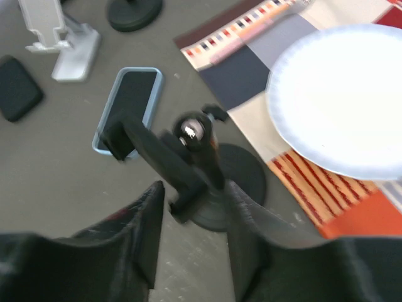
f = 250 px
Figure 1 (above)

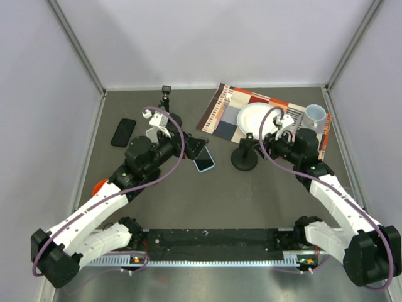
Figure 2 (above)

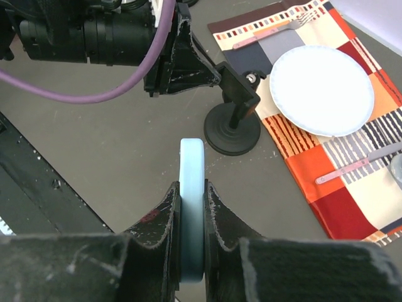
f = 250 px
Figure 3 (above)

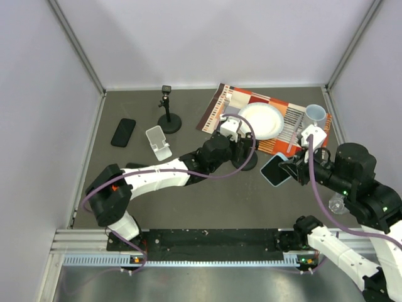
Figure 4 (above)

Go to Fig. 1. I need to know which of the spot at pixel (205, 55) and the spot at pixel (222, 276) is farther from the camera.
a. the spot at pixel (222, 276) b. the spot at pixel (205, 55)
b
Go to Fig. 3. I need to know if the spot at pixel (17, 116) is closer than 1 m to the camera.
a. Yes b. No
a
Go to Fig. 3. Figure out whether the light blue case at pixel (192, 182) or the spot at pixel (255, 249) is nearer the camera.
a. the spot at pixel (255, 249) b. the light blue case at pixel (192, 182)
a
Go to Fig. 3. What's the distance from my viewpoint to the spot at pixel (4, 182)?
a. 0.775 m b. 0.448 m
b
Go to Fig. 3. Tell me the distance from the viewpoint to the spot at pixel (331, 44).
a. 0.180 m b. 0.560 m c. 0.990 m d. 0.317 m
b
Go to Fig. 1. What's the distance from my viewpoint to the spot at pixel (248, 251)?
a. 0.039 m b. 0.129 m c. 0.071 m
c
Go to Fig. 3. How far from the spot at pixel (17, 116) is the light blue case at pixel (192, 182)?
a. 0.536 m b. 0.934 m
a
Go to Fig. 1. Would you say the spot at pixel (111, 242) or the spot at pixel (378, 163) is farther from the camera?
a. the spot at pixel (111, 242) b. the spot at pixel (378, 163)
b
